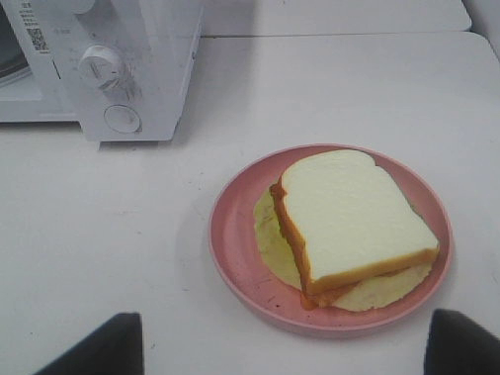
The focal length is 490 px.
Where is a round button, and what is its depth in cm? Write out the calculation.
Position in the image: (121, 118)
Edge pixels: (105, 119), (139, 119)
Size in the image = 139 − 105 = 34 px
Physical size ≈ 3.5 cm
Distance = focal length × physical size ÷ size in the image = 490 × 3.5 ÷ 34 = 50.4 cm
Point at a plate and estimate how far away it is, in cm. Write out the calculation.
Position in the image: (275, 301)
Edge pixels: (209, 240), (452, 240)
Size in the image = 452 − 209 = 243 px
Physical size ≈ 20.4 cm
Distance = focal length × physical size ÷ size in the image = 490 × 20.4 ÷ 243 = 41.1 cm
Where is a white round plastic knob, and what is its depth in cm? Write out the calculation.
Position in the image: (101, 64)
Edge pixels: (88, 85), (113, 51)
Size in the image = √((113 − 88)² + (85 − 51)²) = 42 px
Physical size ≈ 4.0 cm
Distance = focal length × physical size ÷ size in the image = 490 × 4.0 ÷ 42 = 46.7 cm
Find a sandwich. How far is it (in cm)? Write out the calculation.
Position in the image: (356, 247)
Edge pixels: (284, 171), (397, 298)
Size in the image = √((397 − 284)² + (298 − 171)²) = 170 px
Physical size ≈ 14.7 cm
Distance = focal length × physical size ÷ size in the image = 490 × 14.7 ÷ 170 = 42.4 cm
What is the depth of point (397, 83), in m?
0.617
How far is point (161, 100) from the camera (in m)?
0.489
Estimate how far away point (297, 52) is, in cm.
66.9
